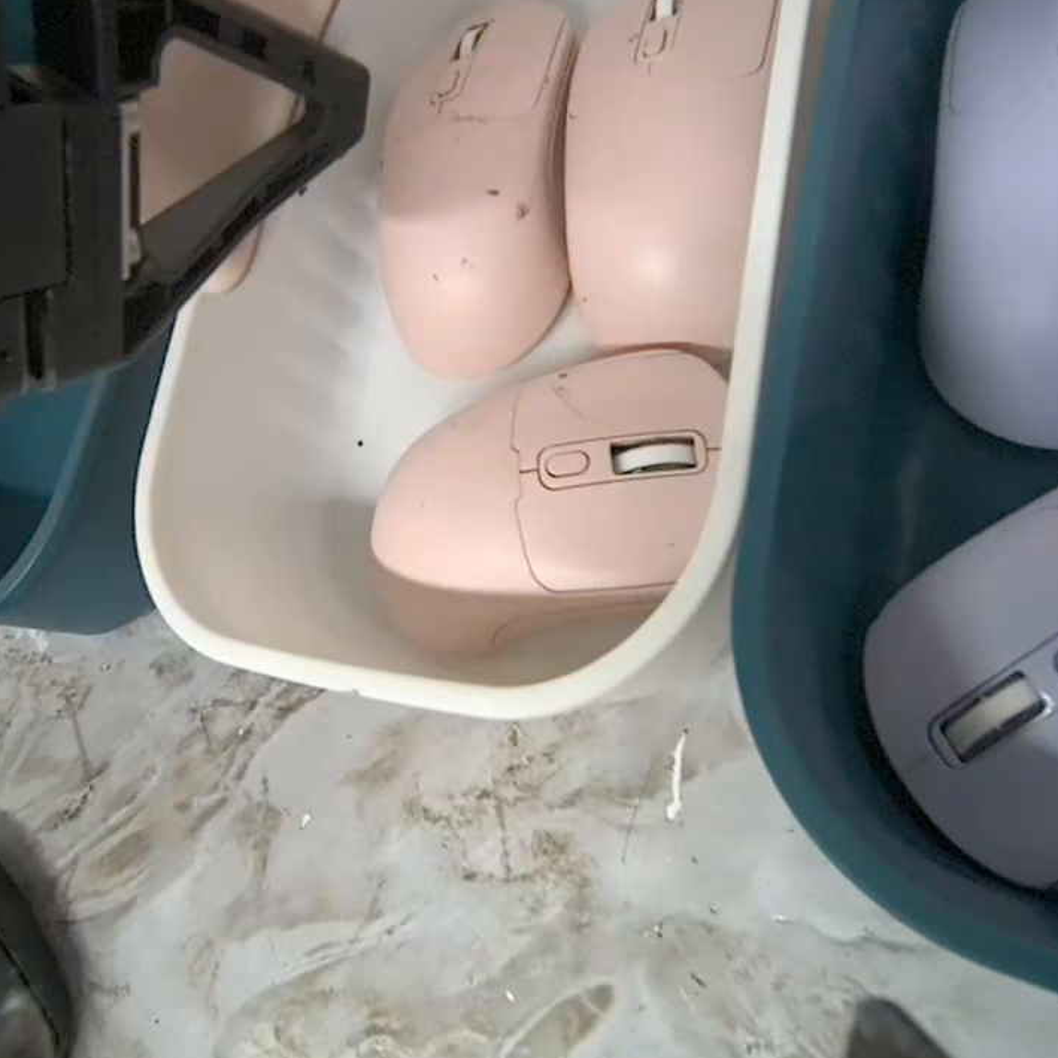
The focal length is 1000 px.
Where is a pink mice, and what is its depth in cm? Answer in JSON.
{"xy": [545, 505], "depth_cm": 23.4}
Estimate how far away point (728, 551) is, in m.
0.18
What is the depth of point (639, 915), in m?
0.23
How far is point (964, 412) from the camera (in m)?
0.22
